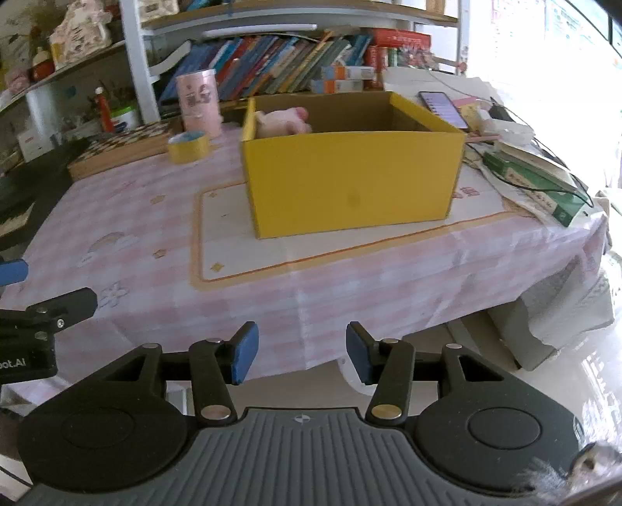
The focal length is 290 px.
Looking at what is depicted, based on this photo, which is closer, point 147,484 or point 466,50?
point 147,484

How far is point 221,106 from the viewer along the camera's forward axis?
0.695m

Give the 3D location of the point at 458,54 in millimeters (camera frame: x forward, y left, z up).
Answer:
(642, -500, 640)

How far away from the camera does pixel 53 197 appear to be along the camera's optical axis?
467 mm

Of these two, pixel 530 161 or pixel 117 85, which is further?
pixel 117 85

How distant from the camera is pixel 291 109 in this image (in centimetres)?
38.5

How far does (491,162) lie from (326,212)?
36.0 centimetres

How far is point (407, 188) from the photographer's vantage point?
297 mm

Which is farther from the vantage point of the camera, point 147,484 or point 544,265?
point 544,265

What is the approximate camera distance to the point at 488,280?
36.3 centimetres

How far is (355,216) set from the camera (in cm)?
31.7

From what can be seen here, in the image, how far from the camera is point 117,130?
25.79 inches

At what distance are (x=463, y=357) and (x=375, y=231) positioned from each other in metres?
0.258

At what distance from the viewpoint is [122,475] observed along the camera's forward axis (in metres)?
0.034

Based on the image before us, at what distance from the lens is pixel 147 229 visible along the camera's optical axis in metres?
0.358

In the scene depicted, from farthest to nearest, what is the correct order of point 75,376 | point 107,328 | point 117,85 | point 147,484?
1. point 117,85
2. point 75,376
3. point 107,328
4. point 147,484

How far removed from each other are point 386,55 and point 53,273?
3.223 ft

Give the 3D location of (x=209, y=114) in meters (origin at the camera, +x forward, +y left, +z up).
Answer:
(0.555, 0.196, 0.312)

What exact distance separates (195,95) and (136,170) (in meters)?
0.199

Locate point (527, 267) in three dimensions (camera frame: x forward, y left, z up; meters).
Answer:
(0.373, -0.376, -0.014)

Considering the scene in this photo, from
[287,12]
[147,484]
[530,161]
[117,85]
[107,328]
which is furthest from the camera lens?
[117,85]

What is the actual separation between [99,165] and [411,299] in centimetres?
68.8

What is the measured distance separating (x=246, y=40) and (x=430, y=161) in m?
0.662
